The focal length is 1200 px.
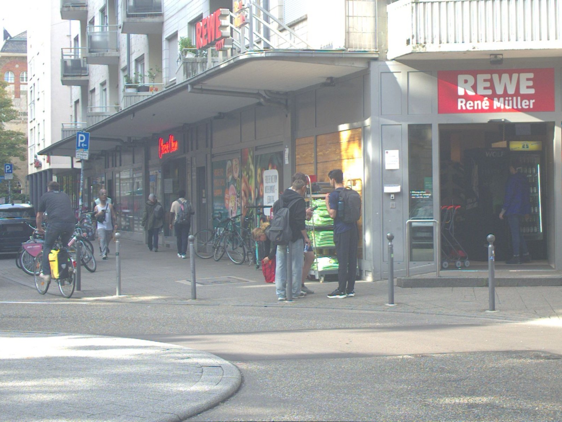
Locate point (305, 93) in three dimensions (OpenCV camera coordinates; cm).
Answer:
(47, -223, 2296)

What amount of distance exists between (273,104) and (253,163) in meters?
4.02

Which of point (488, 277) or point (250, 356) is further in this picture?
point (488, 277)

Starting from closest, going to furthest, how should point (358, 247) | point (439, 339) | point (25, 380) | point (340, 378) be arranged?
point (25, 380) → point (340, 378) → point (439, 339) → point (358, 247)

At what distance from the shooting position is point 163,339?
12.5 meters

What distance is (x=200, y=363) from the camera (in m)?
10.1

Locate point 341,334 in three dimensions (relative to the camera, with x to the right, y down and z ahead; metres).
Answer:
(0.65, 1.30, 12.78)

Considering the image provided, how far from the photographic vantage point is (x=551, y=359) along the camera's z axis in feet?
35.4

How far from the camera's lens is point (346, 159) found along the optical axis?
68.3ft

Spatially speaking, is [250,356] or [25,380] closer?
[25,380]

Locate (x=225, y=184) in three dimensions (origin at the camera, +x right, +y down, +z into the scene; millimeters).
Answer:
(-1375, -661, 29617)

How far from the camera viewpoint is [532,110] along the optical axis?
18699 millimetres

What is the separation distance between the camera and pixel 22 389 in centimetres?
854

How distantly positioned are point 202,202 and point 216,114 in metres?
2.17

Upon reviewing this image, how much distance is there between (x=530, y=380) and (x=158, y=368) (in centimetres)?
299

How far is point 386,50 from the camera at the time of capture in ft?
62.6

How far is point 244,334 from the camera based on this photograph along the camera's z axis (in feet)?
42.3

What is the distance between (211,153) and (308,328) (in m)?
17.9

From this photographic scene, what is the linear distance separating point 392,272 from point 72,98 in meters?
50.2

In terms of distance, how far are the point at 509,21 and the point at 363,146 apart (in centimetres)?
334

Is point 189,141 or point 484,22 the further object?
point 189,141

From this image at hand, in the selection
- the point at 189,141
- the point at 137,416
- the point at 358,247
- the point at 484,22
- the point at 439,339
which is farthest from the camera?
the point at 189,141

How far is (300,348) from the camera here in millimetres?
11451
